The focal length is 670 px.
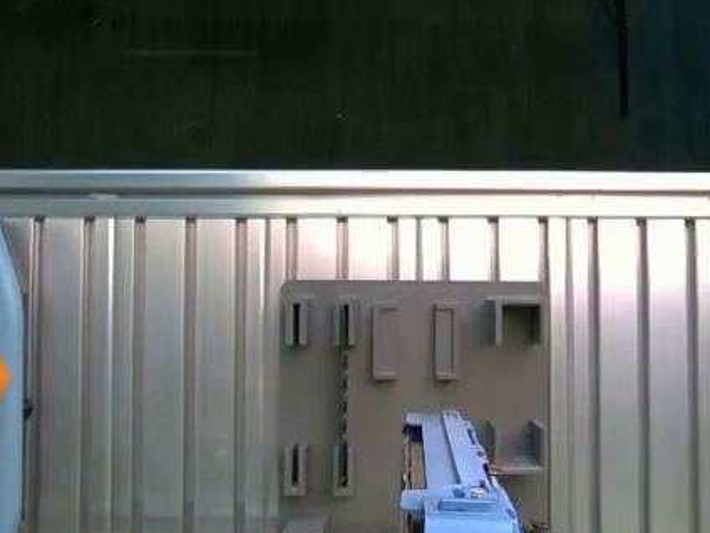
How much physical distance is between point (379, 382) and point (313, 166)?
35.77 inches

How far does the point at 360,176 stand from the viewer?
20.72 inches

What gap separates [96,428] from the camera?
1.721 ft

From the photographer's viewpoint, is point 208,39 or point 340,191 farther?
point 208,39

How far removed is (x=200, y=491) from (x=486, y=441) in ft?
0.73

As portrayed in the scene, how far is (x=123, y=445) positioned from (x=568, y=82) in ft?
3.75

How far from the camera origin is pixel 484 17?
1.35 m

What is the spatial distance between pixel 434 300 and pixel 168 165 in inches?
39.43

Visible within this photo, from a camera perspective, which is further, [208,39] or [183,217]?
[208,39]

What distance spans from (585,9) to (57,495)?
129.1 centimetres

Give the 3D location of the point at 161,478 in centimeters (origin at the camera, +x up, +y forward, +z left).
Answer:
(-16.4, 51.8, 14.8)

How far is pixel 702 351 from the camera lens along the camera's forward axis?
0.50 meters

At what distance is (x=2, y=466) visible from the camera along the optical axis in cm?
48.3

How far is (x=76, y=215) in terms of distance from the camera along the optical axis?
53.8 cm

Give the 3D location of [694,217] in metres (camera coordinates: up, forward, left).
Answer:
(0.040, 0.508, -0.270)

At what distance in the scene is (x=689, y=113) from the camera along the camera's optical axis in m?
1.32

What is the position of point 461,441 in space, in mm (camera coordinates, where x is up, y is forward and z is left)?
(-59, 221, -36)

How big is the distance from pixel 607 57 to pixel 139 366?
117.4 centimetres

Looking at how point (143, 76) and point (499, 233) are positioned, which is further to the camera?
point (143, 76)

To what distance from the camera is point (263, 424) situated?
51.6 centimetres

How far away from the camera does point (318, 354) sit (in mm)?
509
